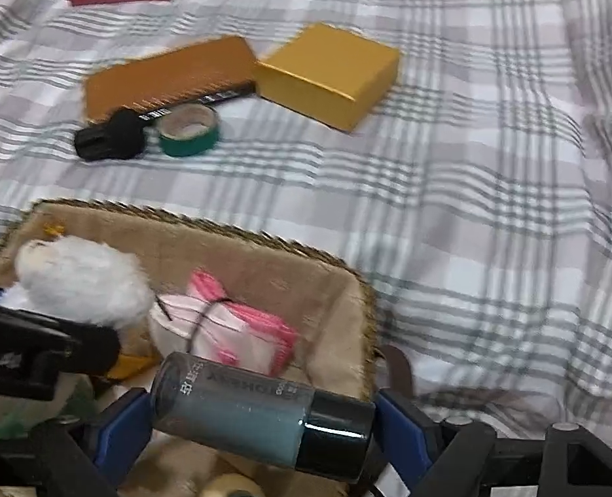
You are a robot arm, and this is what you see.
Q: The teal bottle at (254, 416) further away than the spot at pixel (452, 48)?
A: Nope.
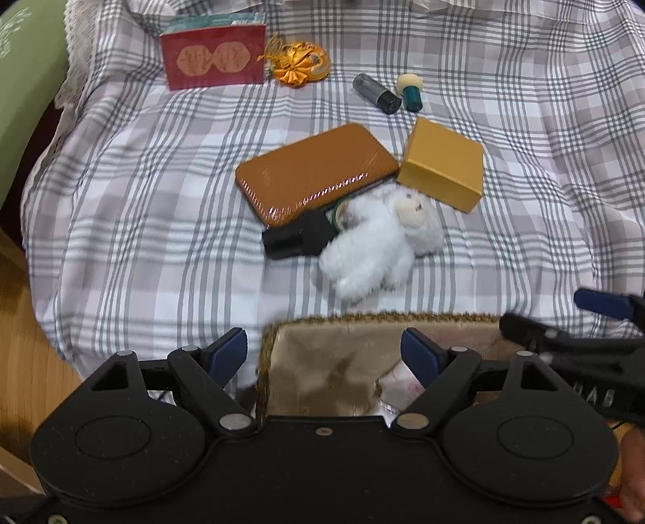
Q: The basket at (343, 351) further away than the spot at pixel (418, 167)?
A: Nope.
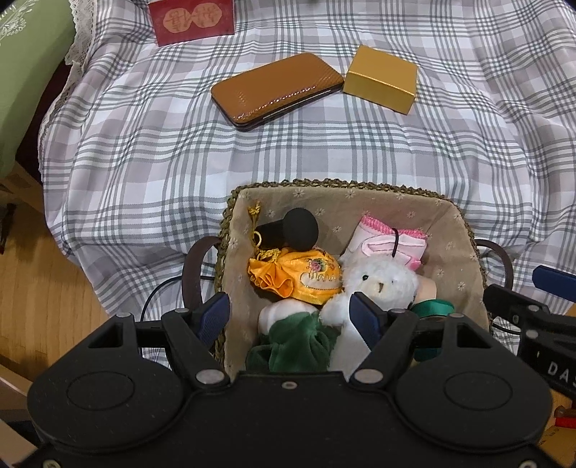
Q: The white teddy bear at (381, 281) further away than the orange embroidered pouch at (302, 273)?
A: Nope.
